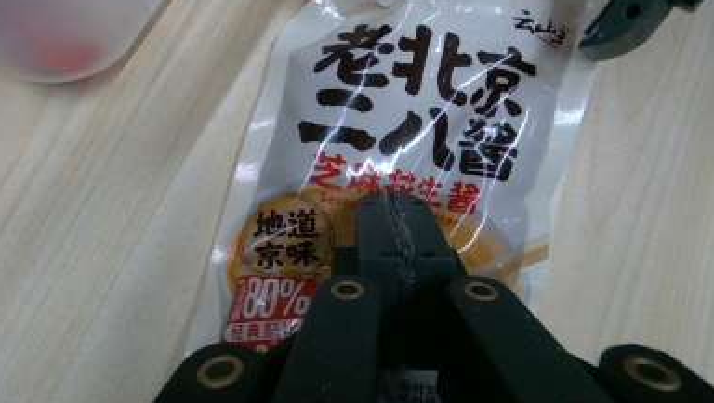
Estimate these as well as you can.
Question: Does the gap between the lens and the surface at x=229, y=244 exceed 20 cm?
Options: Yes | No
Answer: No

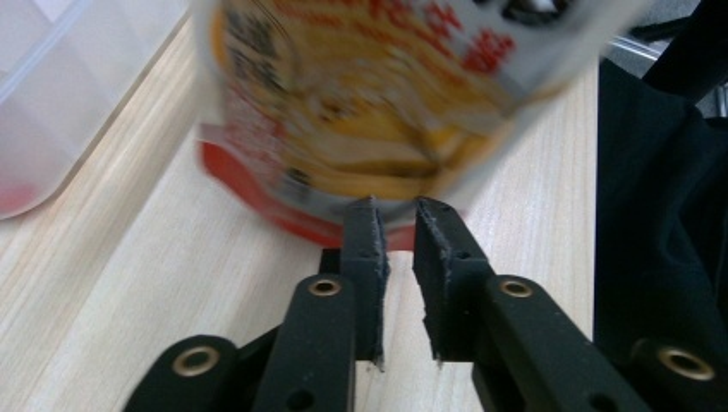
Question: Does the gap between the lens and the surface at x=572, y=198 exceed 23 cm?
Options: Yes | No
Answer: No

